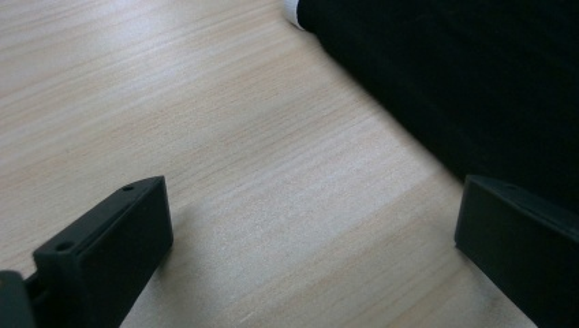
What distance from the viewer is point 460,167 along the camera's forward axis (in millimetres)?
110

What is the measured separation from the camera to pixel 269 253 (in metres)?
0.098

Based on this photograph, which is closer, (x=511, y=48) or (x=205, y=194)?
(x=205, y=194)

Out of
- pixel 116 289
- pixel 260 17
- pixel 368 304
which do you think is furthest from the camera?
pixel 260 17

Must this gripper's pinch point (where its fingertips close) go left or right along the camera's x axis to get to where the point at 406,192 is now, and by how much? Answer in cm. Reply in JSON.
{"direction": "right", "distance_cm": 3.3}

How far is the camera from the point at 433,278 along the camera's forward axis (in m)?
0.094

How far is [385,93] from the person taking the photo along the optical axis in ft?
0.410

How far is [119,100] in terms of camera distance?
12.6 cm

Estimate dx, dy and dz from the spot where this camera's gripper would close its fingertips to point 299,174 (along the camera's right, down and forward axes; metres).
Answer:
(-0.006, -0.004, -0.003)

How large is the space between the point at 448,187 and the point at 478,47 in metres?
0.076

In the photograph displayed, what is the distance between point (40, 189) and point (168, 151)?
4.7cm

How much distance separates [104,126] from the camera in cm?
12.0

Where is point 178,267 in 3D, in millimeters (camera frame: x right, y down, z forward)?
(-36, 33, 96)

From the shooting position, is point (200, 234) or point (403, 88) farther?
point (403, 88)

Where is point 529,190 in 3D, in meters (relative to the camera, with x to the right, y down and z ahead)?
(0.086, 0.009, 0.105)

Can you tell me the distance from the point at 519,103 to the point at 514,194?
7.5 centimetres

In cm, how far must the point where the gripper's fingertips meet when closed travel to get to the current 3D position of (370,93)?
4.7

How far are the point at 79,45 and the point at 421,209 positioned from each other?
16.7cm

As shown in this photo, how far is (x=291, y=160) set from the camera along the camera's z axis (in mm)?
113

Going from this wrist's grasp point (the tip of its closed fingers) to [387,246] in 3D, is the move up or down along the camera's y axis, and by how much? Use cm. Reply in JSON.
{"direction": "down", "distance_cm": 2.0}

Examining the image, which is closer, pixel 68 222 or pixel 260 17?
pixel 68 222

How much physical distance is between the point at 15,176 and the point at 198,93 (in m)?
0.074

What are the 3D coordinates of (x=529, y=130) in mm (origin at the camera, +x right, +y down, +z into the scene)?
(95, -13, 117)

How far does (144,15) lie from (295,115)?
0.098 metres

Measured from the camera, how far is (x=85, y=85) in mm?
129

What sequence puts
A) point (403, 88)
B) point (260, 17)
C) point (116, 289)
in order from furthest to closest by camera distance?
1. point (260, 17)
2. point (403, 88)
3. point (116, 289)

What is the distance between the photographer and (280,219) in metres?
0.103
